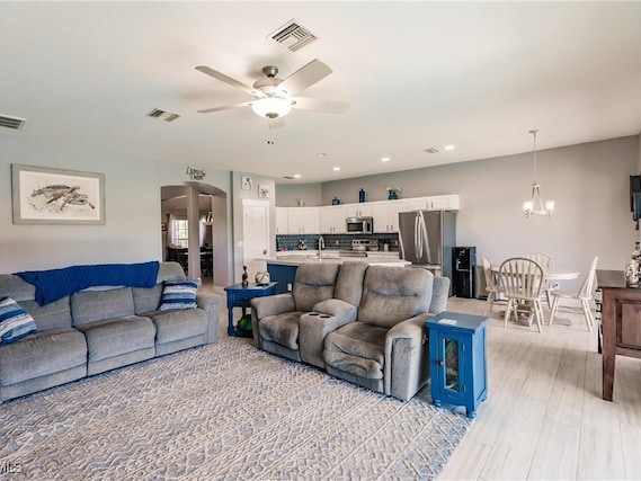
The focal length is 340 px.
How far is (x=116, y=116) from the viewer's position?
3815mm

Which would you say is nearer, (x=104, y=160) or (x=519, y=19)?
(x=519, y=19)

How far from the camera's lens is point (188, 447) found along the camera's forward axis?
218cm

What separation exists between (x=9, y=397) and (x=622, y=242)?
798 cm

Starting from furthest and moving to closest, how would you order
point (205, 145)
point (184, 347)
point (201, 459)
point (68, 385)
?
point (205, 145) → point (184, 347) → point (68, 385) → point (201, 459)

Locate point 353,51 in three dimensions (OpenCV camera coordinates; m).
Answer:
(0.24, -1.42, 2.61)

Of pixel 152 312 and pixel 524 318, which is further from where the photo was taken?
pixel 524 318

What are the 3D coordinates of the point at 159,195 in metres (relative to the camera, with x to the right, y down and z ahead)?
(-2.88, -0.80, 6.03)

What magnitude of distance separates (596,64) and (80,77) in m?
4.35

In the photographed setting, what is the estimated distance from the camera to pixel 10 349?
8.91 feet

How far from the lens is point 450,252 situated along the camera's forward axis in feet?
22.9

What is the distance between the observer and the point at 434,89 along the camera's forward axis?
335 centimetres

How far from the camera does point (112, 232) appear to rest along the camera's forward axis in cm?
540

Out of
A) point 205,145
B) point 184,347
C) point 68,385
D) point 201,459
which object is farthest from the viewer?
point 205,145

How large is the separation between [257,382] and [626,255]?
603 centimetres

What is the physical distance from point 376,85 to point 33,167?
4.73 meters

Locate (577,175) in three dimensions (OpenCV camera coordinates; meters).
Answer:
(4.29, -1.09, 5.98)

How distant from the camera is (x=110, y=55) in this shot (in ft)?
8.32

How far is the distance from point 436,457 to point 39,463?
2403mm

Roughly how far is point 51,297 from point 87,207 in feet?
7.17

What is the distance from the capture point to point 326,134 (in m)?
4.78

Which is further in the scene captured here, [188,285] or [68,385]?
[188,285]

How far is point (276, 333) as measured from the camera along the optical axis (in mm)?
3602
